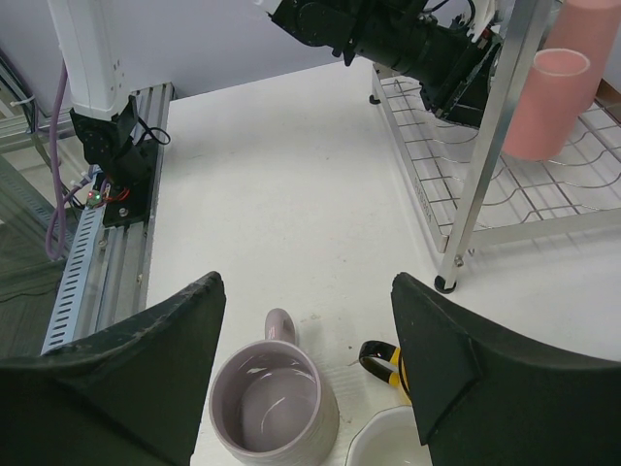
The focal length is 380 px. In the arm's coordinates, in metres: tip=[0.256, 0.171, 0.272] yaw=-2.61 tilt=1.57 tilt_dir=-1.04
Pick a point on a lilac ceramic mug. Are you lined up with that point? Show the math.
Lilac ceramic mug: pixel (273, 403)
Spot straight below the gripper: (349, 430)
Offset right in the picture ≈ -0.073 m
Offset up in the picture ≈ 0.027 m
Picture right, in the arm's axes = (cos(yaw), sin(yaw)) = (cos(-2.61), sin(-2.61)) = (-0.862, -0.507)
Picture up, in the arm's axes = (-sin(yaw), cos(yaw)) = (0.507, -0.862)
Move = offset right · picture right + offset up · picture up = -0.073 · (-0.862, -0.507) + 0.027 · (0.507, -0.862) = (0.077, 0.014) m
Target = tip + move = (0.256, 0.171) + (0.077, 0.014) = (0.333, 0.185) m
Distance to move = √(0.077² + 0.014²) = 0.078 m
Lined up (within 0.02 m)? 0.078 ≥ 0.02, so no
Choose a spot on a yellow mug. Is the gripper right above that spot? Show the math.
Yellow mug: pixel (374, 351)
Spot straight below the gripper: (349, 430)
Offset right in the picture ≈ 0.027 m
Offset up in the picture ≈ 0.043 m
Picture right, in the arm's axes = (cos(yaw), sin(yaw)) = (cos(-2.61), sin(-2.61)) = (-0.862, -0.507)
Picture up, in the arm's axes = (-sin(yaw), cos(yaw)) = (0.507, -0.862)
Move = offset right · picture right + offset up · picture up = 0.027 · (-0.862, -0.507) + 0.043 · (0.507, -0.862) = (-0.001, -0.051) m
Target = tip + move = (0.256, 0.171) + (-0.001, -0.051) = (0.255, 0.120) m
Distance to move = √((-0.001)² + (-0.051)²) = 0.051 m
Lined up (within 0.02 m)? 0.051 ≥ 0.02, so no
